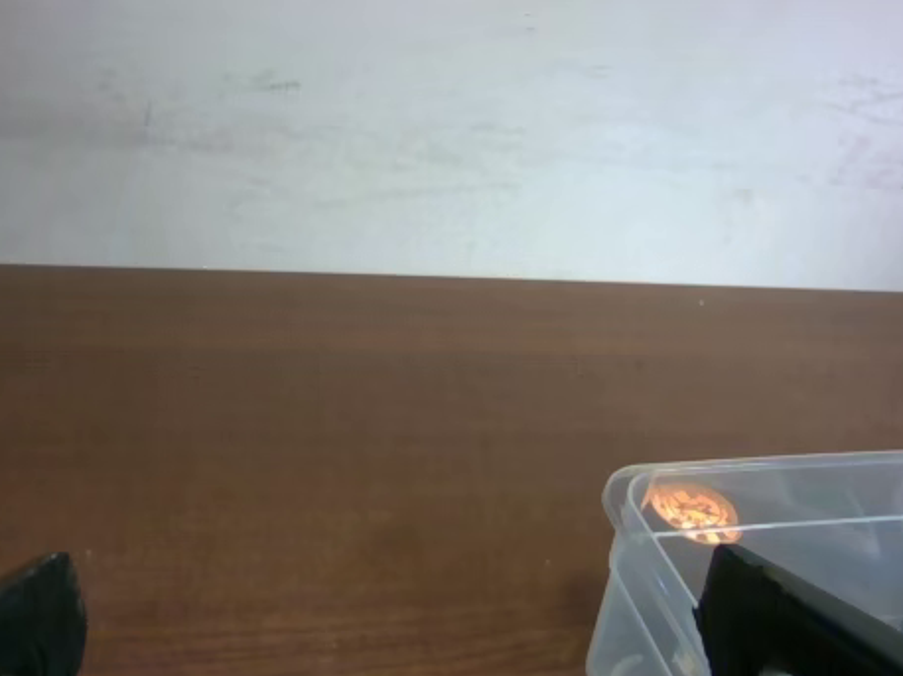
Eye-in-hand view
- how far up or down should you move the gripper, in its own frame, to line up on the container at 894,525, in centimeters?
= 11.5 down
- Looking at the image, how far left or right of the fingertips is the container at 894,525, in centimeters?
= 21.5 to the right
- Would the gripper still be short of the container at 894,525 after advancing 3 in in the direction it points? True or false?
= True
